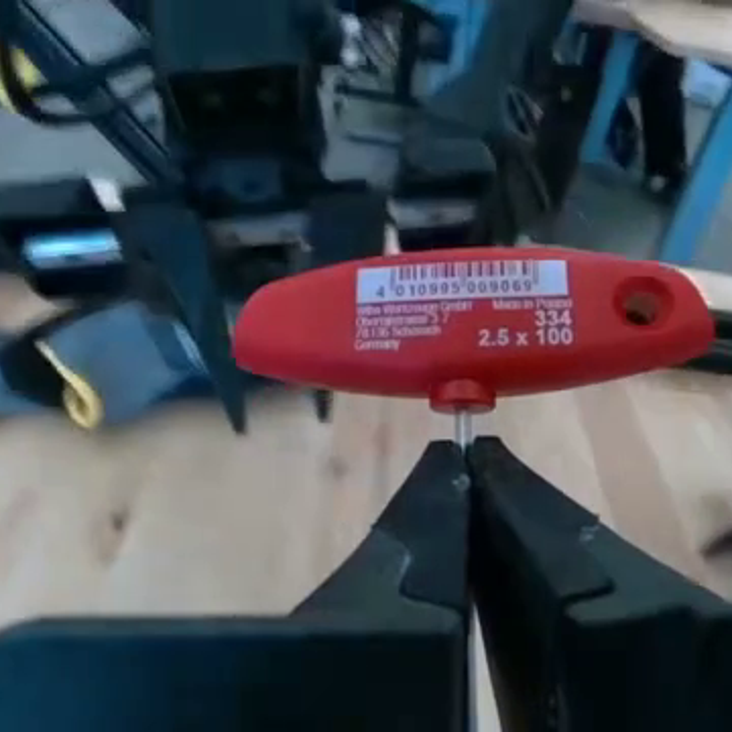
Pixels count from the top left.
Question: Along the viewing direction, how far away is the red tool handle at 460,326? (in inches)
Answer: 4.0 in

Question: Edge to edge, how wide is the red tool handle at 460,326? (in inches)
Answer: 1.0 in

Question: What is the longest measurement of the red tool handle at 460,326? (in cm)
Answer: 7.6 cm

